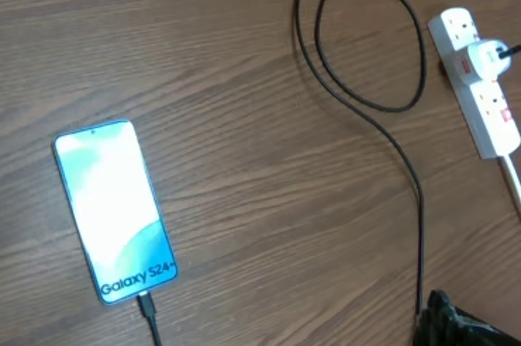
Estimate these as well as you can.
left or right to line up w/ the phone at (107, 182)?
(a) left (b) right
(a)
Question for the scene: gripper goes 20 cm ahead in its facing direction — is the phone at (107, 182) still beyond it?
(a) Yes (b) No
(a)
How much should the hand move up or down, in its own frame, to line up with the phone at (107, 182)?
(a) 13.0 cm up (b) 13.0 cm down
(b)
